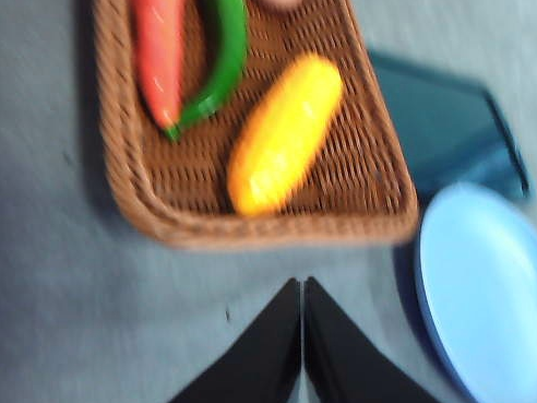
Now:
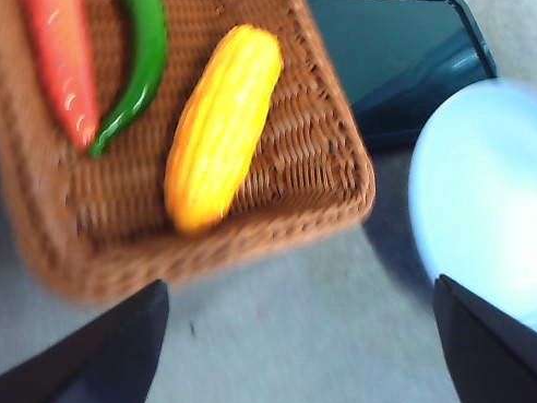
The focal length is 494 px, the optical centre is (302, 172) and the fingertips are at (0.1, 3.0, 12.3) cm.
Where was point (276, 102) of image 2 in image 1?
[330, 124]
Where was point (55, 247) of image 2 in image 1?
[143, 187]
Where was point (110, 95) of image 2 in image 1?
[189, 93]
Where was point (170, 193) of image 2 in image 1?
[233, 178]
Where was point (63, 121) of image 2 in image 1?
[152, 100]
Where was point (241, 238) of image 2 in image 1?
[297, 221]
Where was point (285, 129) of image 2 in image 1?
[335, 150]
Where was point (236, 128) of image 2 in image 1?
[298, 133]
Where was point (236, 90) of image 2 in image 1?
[302, 99]
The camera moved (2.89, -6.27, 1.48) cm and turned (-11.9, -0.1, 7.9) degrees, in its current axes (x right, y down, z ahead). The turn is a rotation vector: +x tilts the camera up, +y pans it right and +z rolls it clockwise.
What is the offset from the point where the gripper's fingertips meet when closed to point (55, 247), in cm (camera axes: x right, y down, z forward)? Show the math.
In image 1: (143, 187)
Lens distortion: small
Corrected for the turn = (143, 187) rotated by (11.9, 0.1, -7.9) degrees = (139, 106)
Shift in y = 106 − 247 = -141 px
Pixels from centre = 106 − 172 = -66 px
Depth = (focal length × move down − pixels from centre × move ahead) / shift = (494 × (-6.27) − (-66) × 1.48) / (-141) = (-3097.38 − (-97.68)) / (-141) = -2999.7 / (-141) = 21.3 cm
Right of the camera = (x − centre x) × depth / focal length = (55 − 302) × 21.3 / 494 = -10.7 cm
Down from the camera = (y − centre y) × depth / focal length = (247 − 172) × 21.3 / 494 = 3.2 cm
Offset = (right, down, depth) − fingertips = (-10.7, 3.2, 21.3) − (0.1, 3.0, 12.3) = (-10.8, 0.2, 9.0) cm
Would the fingertips close on that exact spot? no
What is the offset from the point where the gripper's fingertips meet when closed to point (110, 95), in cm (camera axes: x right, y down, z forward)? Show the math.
In image 1: (189, 93)
Lens distortion: small
Corrected for the turn = (189, 93) rotated by (11.9, 0.1, -7.9) degrees = (166, 1)
Shift in y = 1 − 95 = -94 px
Pixels from centre = 1 − 172 = -171 px
Depth = (focal length × move down − pixels from centre × move ahead) / shift = (494 × (-6.27) − (-171) × 1.48) / (-94) = (-3097.38 − (-253.08)) / (-94) = -2844.3 / (-94) = 30.3 cm
Right of the camera = (x − centre x) × depth / focal length = (110 − 302) × 30.3 / 494 = -11.8 cm
Down from the camera = (y − centre y) × depth / focal length = (95 − 172) × 30.3 / 494 = -4.7 cm
Offset = (right, down, depth) − fingertips = (-11.8, -4.7, 30.3) − (0.1, 3.0, 12.3) = (-11.9, -7.7, 18.0) cm
Would the fingertips close on that exact spot? no
